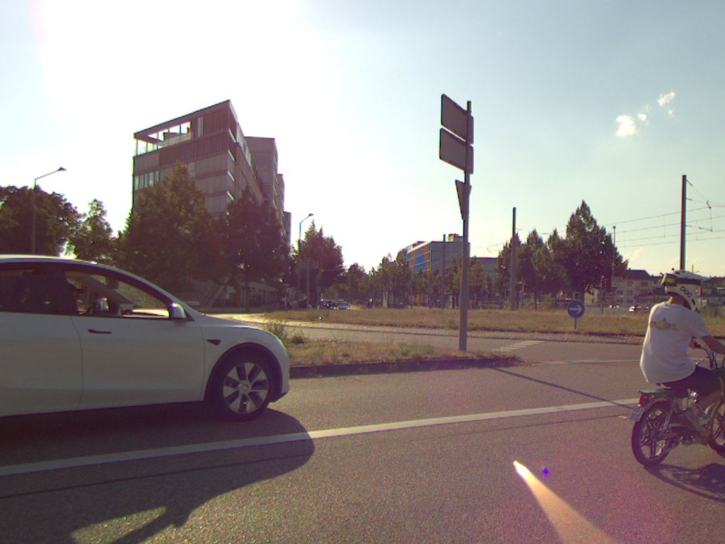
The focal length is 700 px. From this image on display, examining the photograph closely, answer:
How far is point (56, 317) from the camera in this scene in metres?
6.39

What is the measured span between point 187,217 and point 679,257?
142 feet

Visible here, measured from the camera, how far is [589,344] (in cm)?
1698

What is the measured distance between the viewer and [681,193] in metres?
41.5

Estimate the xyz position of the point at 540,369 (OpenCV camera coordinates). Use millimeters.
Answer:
(3099, 1630, 11877)

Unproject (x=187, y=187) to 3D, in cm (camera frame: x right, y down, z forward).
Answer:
(-1649, -774, 6788)

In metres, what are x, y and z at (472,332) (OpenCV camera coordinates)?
(3.47, 1.81, 21.49)

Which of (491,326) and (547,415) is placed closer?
(547,415)

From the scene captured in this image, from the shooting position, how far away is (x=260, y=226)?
237 ft

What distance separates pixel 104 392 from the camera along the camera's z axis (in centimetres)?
659

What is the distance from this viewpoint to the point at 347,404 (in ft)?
26.8

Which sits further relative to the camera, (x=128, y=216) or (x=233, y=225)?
(x=233, y=225)

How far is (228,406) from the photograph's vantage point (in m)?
8.02

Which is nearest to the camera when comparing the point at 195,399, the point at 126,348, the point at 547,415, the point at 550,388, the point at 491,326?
the point at 126,348

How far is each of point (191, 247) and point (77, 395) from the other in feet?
197

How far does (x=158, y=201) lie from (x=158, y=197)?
1.60m

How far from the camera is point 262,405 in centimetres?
803

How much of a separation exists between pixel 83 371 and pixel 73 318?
0.46 m

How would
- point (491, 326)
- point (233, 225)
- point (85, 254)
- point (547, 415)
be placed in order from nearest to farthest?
1. point (547, 415)
2. point (491, 326)
3. point (85, 254)
4. point (233, 225)

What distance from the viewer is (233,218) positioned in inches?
2805

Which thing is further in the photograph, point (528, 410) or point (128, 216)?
point (128, 216)

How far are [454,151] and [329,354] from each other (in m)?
4.93

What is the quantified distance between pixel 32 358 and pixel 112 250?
55.5 metres
